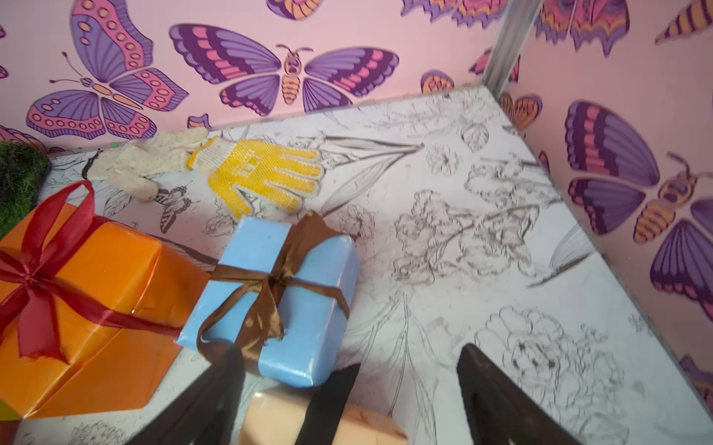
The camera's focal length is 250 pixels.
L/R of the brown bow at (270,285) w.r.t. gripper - Left
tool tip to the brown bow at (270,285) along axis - 4.5 inches
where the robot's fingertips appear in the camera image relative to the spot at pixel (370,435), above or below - Above
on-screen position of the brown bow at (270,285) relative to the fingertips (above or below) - Above
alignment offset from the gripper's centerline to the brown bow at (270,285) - Left: 2.9 inches / down: 2.6 inches
